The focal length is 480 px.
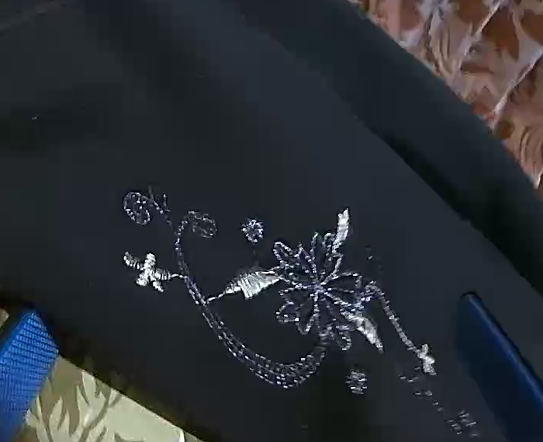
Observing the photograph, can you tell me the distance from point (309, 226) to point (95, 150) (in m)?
0.08

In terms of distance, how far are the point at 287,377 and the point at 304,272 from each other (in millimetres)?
38

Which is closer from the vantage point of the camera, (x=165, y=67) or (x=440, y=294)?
(x=165, y=67)

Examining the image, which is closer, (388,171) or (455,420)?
(455,420)

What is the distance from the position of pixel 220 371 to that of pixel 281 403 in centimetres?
2.1

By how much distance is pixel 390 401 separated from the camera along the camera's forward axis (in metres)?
0.15

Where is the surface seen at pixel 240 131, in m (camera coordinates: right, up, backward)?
(-0.011, 0.032, -0.173)

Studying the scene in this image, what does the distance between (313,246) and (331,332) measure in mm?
31

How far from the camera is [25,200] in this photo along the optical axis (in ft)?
0.36

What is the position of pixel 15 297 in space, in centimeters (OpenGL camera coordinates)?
(-5.9, -1.9, -9.9)

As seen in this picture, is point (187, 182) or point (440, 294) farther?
point (440, 294)

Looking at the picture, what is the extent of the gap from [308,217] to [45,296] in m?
0.10

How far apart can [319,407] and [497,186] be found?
0.20 metres

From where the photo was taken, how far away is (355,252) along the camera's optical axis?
177 mm

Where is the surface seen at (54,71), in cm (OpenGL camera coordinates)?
(-6.9, 4.6, -13.6)

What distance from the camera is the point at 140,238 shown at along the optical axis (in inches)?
5.06

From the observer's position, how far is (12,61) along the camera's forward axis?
12.7 cm

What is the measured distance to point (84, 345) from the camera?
106 mm

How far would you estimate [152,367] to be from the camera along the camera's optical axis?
113 mm

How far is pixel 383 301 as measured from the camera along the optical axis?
0.571ft

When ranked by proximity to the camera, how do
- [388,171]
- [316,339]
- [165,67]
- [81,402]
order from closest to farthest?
[81,402] < [316,339] < [165,67] < [388,171]

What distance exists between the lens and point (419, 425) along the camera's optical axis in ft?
0.50

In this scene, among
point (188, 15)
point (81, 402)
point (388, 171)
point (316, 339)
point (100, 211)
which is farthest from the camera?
point (388, 171)
